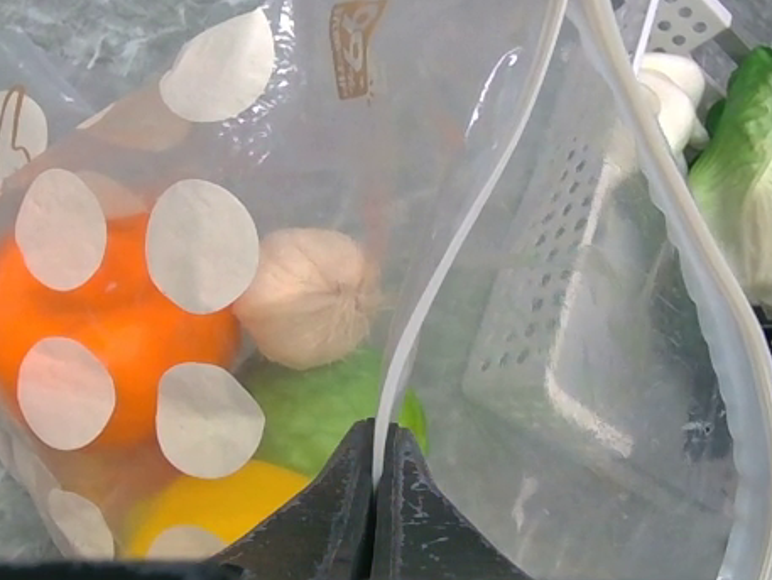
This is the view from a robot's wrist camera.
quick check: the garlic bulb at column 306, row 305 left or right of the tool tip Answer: Left
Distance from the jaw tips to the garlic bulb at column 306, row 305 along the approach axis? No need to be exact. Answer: 0.07 metres
